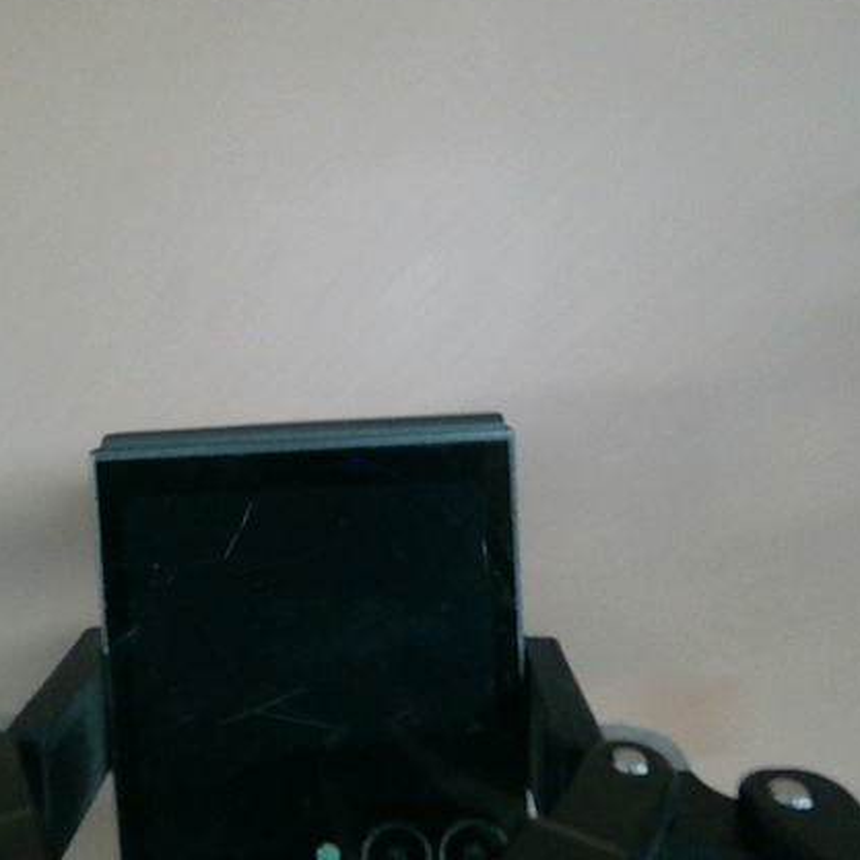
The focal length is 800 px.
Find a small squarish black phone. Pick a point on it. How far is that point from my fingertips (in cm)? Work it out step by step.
Where the fingertips would meet: pixel (328, 658), depth ≈ 16.4 cm
Small squarish black phone: pixel (308, 580), depth ≈ 13.7 cm
Ahead = object depth - fingertip depth = 13.7 - 16.4 = -2.7 cm
Right of the fingertips ≈ -0.2 cm
Down from the fingertips ≈ -2.3 cm
Total distance = √(ahead² + right² + down²) = √((-2.7)² + (-0.2)² + (-2.3)²) = 3.6 cm
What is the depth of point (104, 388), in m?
0.232
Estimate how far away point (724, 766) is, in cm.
24.4
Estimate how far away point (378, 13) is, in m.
0.241
